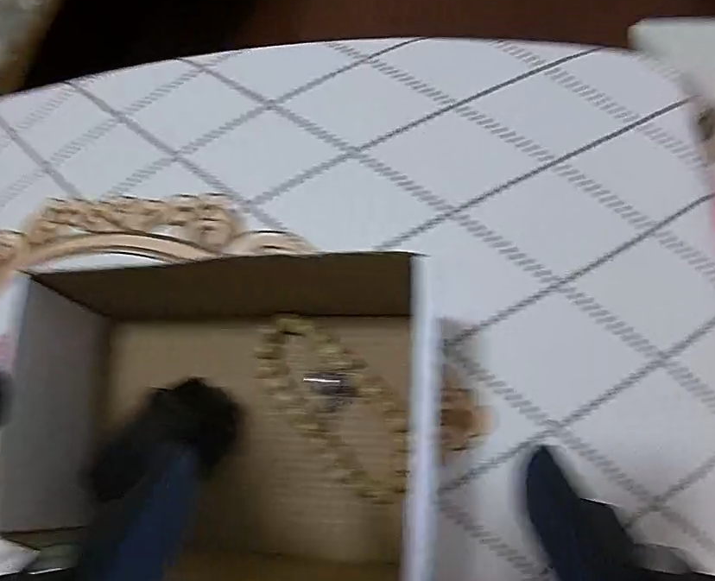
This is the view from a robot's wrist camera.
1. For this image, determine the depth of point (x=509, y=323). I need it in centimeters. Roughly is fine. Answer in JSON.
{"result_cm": 24}
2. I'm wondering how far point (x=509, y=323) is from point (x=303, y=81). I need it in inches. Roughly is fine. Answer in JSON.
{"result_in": 7}
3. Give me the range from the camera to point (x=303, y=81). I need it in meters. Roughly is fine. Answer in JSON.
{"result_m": 0.30}
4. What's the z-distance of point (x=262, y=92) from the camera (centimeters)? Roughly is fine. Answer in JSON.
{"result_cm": 30}
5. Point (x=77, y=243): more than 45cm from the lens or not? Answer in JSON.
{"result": false}
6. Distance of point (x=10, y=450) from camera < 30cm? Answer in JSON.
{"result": true}
